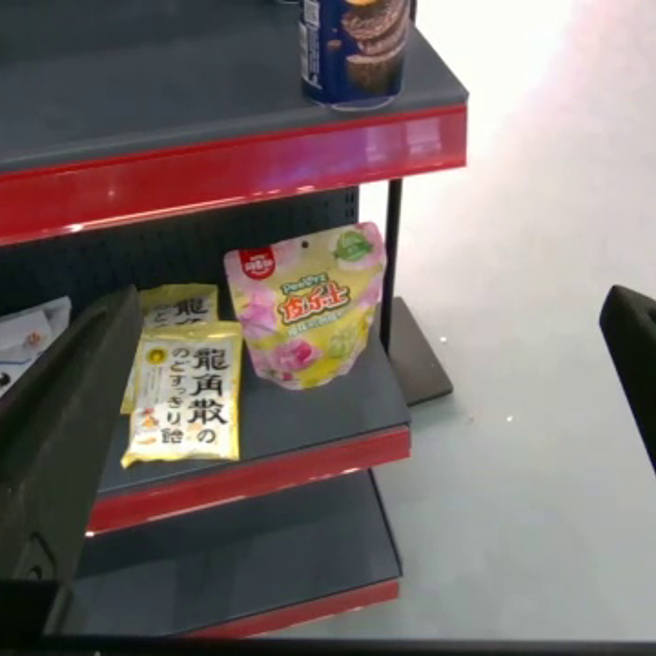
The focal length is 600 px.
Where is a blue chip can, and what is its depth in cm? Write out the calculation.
Pixel: (354, 30)
Opposite edges: (301, 54), (403, 54)
Size in the image = 403 - 301 = 102 px
Physical size: about 6.3 cm
Depth = focal length * physical size / size in the image = 600 * 6.3 / 102 = 37.1 cm
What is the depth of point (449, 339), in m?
1.517
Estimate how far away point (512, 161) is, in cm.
190.9
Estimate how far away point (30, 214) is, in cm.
35.7
